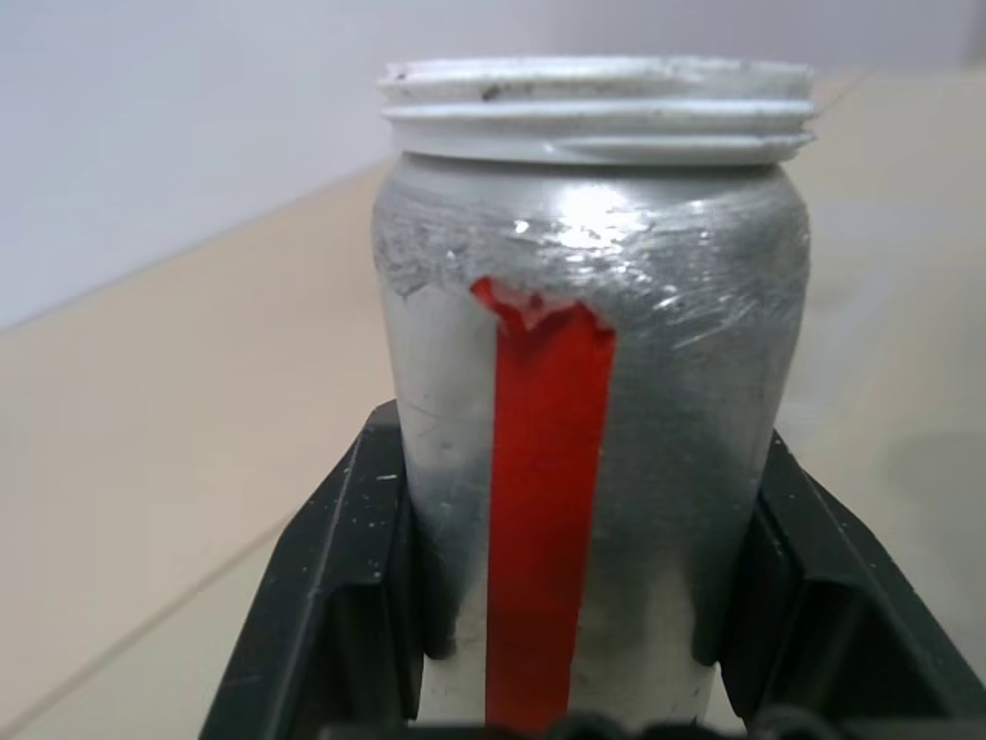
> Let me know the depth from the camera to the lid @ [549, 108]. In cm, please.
About 5.3 cm.
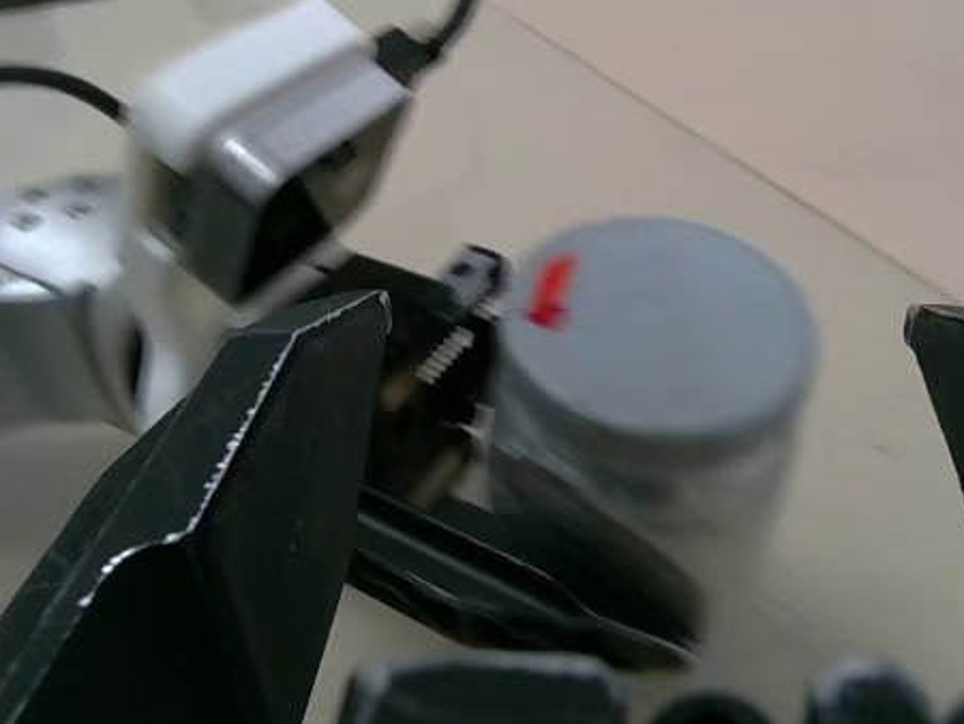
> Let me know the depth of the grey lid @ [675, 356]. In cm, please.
About 14.2 cm.
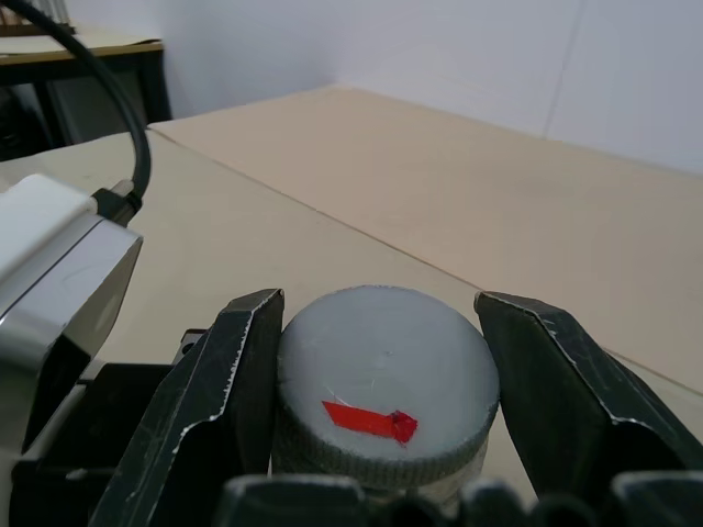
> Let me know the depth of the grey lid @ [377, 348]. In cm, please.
About 8.8 cm.
